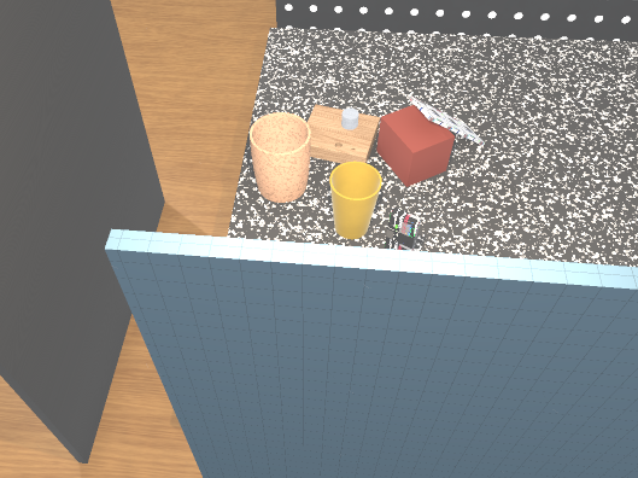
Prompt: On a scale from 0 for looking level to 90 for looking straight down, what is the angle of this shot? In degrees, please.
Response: 54°

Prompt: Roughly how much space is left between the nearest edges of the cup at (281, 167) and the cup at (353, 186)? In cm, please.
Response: 6 centimetres

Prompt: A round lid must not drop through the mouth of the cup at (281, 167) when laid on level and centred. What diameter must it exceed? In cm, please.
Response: 9 centimetres

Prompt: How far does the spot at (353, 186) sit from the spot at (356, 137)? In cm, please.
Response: 15 centimetres

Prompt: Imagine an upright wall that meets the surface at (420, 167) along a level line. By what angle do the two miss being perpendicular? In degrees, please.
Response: 90°

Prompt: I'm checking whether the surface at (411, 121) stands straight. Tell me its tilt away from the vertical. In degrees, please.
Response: 90°

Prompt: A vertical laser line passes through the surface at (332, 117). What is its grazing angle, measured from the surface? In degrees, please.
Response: 90°

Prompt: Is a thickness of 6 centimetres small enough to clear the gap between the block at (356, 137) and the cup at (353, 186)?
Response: yes

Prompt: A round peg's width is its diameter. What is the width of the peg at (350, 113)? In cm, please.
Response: 3 centimetres

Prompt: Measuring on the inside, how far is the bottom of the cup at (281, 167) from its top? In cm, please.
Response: 11 centimetres

